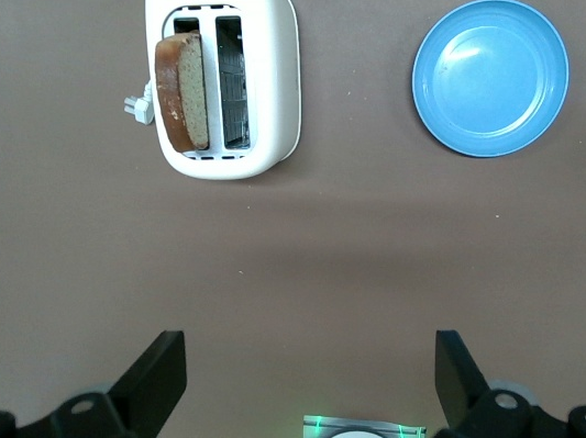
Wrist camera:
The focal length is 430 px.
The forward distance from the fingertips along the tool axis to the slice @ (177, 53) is 202 mm.
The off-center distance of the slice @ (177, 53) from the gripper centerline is 124 mm left.
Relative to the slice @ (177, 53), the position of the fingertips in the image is lower.
